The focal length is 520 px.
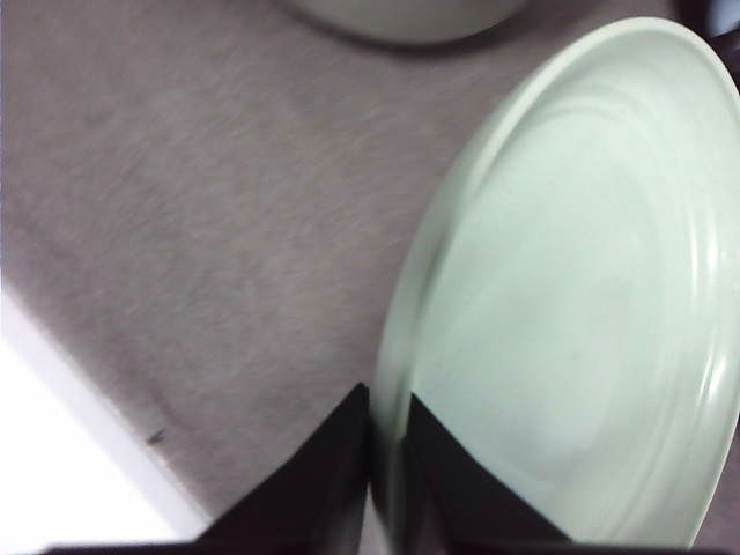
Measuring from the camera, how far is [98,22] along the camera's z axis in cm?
26.7

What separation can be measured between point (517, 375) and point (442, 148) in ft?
0.670

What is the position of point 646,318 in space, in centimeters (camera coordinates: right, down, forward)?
(9.6, 1.5, 19.0)

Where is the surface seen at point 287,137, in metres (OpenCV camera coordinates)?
(-0.052, -0.078, 0.296)

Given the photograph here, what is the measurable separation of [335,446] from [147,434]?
0.693ft

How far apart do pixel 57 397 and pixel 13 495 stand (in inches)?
1.92

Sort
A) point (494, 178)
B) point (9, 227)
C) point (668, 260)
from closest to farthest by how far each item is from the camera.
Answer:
point (494, 178), point (668, 260), point (9, 227)

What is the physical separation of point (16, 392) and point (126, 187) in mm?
111

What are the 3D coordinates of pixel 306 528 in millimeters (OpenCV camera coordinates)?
(-10, 34, 70)

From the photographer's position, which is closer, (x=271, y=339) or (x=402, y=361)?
(x=402, y=361)

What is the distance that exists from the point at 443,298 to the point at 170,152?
20.0cm

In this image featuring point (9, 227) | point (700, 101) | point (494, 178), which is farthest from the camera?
point (9, 227)

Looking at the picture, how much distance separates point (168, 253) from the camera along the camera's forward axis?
0.895ft

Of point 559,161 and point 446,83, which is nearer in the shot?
point 559,161

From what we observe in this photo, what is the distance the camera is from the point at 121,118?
0.269 m

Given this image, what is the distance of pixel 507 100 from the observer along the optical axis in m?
0.127

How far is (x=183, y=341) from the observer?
27.3 cm

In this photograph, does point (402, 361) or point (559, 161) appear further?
point (559, 161)

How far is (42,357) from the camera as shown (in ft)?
0.830

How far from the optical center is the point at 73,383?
25.7 cm

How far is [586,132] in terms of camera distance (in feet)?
0.489

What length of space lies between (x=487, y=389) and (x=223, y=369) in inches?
6.84

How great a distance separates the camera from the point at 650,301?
18.9 cm
